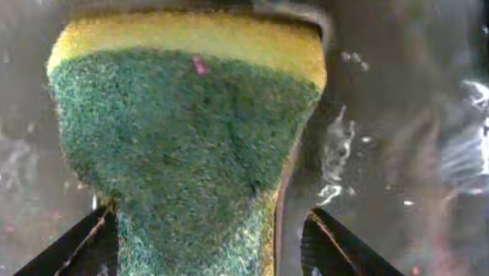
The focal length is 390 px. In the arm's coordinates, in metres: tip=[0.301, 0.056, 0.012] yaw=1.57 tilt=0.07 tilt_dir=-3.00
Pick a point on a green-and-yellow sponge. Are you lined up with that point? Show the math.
Green-and-yellow sponge: pixel (188, 147)
Where the gripper would land: (207, 227)
Error right in the picture ~ -0.004 m
Error up in the picture ~ 0.021 m
Picture right, in the arm's axes = (cos(yaw), sin(yaw)) = (cos(1.57), sin(1.57)) = (0.001, 1.000)
Picture up, in the arm's axes = (-sin(yaw), cos(yaw)) = (-1.000, 0.001)
Move = error right * picture right + error up * picture up = -0.004 * (0.001, 1.000) + 0.021 * (-1.000, 0.001) = (-0.021, -0.004) m
New position = tip + move = (0.301, 0.056) + (-0.021, -0.004) = (0.280, 0.052) m
Distance to move = sqrt((-0.021)**2 + (-0.004)**2) = 0.021 m
Lined up (within 0.02 m)? 0.021 >= 0.02, so no
